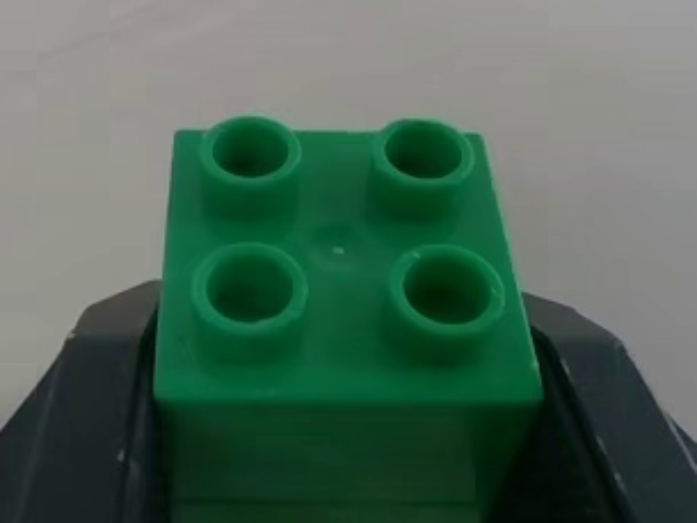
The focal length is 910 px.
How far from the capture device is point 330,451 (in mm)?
78

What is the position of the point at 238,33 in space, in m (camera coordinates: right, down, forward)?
(-0.024, -0.049, 0.193)

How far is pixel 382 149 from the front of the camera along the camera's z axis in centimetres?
8.4

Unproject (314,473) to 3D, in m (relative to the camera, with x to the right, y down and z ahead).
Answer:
(-0.003, 0.019, 0.081)

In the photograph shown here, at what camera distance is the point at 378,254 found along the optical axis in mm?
82

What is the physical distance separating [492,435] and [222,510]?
1.07 inches

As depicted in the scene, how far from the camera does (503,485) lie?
83 mm

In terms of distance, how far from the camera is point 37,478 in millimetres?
61

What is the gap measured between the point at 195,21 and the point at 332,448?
0.461 feet

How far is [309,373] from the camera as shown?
74mm

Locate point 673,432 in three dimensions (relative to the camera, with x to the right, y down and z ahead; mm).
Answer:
(24, 13, 70)

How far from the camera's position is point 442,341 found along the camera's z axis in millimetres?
73

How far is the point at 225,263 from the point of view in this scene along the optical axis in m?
0.07

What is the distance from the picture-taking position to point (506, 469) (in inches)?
3.19
